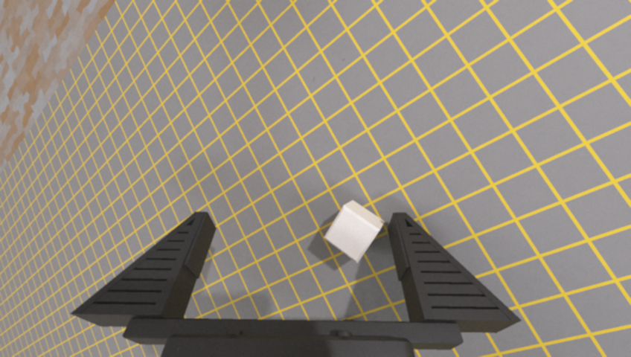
**Question:** Give me the direct distance from the point at (221, 257) to the block @ (353, 230). Round it. Write numbers in words.
**Answer:** Eleven centimetres

**Question:** In terms of distance to the camera, which is greater: the block @ (353, 230) or the point at (210, 76)?
**Answer:** The point at (210, 76)

**Question:** Which is the closer of the two, the point at (221, 257) or the point at (311, 94)?
**Answer:** The point at (311, 94)

**Question:** how far away is the point at (615, 138) from the point at (311, 94)
Round it. Write numbers in words.
**Answer:** Thirteen centimetres

**Question:** From where this photo was taken, how far away is the point at (26, 49)? Round it. Write numbers in words.
**Answer:** One hundred forty-eight centimetres

**Question:** At what distance from the camera does the point at (576, 42) appear? Round it. Write numbers in words.
**Answer:** Nine centimetres

